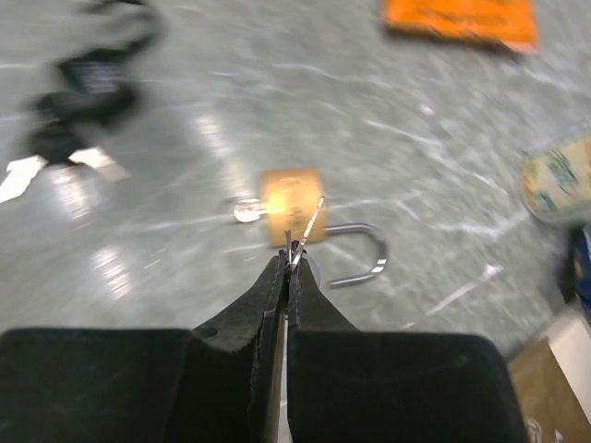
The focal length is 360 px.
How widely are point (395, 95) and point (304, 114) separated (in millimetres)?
99

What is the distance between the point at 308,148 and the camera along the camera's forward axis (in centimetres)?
34.2

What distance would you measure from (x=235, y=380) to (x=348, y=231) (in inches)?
11.60

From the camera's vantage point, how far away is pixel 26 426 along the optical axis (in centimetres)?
2.9

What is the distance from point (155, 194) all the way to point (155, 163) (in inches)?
1.05

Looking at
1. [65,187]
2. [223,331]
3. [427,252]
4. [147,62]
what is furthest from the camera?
[427,252]

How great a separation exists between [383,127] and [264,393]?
333 millimetres

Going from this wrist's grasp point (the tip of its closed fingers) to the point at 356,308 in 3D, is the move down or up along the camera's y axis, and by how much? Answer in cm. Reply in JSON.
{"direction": "down", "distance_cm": 6.4}

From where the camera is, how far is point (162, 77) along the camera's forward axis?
0.321m

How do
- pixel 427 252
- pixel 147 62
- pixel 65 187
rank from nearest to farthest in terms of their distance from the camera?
pixel 65 187, pixel 147 62, pixel 427 252

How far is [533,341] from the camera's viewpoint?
33.8cm

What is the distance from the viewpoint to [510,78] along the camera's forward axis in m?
0.397

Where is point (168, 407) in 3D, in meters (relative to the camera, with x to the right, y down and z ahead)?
(-0.011, 0.016, 0.030)

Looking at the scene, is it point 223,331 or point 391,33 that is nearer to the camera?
point 223,331

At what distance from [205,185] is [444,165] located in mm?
237

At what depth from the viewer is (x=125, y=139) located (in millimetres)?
309

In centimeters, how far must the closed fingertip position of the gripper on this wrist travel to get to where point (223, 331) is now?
7.6

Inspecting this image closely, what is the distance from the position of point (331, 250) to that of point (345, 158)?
0.089m

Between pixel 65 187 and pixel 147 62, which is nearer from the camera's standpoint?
pixel 65 187

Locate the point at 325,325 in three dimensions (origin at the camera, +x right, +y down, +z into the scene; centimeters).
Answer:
(0.5, 2.3, 7.9)

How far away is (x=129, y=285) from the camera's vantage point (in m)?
0.299

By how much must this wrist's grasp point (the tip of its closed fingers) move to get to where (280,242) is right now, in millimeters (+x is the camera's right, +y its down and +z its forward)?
(-14, 1, 164)

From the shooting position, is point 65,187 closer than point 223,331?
No

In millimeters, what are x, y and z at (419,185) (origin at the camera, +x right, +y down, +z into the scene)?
(117, -33, 362)

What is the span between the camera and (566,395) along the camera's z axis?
330mm

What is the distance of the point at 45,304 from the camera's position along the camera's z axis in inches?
11.22

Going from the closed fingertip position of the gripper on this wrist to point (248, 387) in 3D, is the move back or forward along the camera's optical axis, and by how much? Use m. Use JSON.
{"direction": "back", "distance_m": 0.096}
